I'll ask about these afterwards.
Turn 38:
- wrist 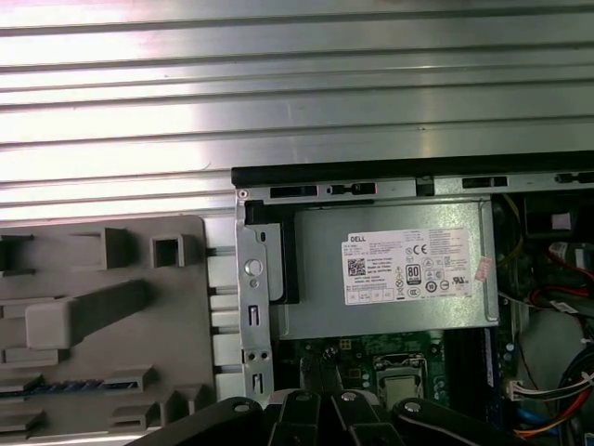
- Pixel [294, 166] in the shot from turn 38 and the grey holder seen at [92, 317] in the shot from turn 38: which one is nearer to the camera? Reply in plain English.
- Pixel [294, 166] in the shot from turn 38 is in front.
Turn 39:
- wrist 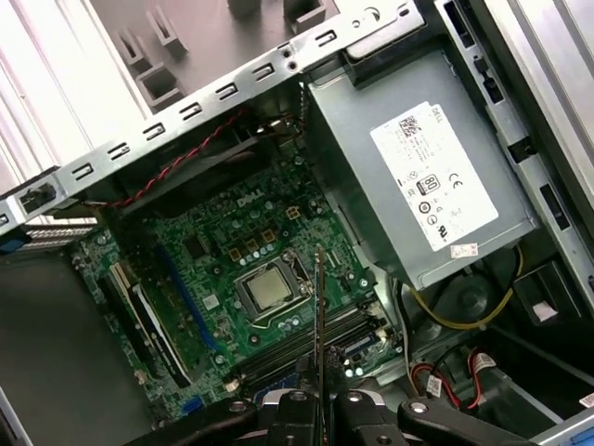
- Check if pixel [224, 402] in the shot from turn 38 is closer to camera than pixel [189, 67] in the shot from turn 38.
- yes
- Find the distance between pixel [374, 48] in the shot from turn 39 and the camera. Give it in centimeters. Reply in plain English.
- It's 19.5cm away.
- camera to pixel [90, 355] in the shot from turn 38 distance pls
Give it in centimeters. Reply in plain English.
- Close to 36.2cm.
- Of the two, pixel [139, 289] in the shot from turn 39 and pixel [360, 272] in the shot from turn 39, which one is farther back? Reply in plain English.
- Farther: pixel [360, 272] in the shot from turn 39
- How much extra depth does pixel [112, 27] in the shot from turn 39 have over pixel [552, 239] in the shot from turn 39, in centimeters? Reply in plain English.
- 15.3cm.
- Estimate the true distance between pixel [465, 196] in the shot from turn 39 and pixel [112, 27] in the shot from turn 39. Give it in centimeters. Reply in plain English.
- roughly 35.9cm
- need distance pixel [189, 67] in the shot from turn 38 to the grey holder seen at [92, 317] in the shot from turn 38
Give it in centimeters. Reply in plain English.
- Somewhere around 26.2cm.
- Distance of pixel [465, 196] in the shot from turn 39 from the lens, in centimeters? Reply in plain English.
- The camera is 20.8cm from pixel [465, 196] in the shot from turn 39.
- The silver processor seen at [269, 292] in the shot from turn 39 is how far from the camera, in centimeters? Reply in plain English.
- That's 34.7cm.
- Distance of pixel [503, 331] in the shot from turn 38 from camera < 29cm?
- no
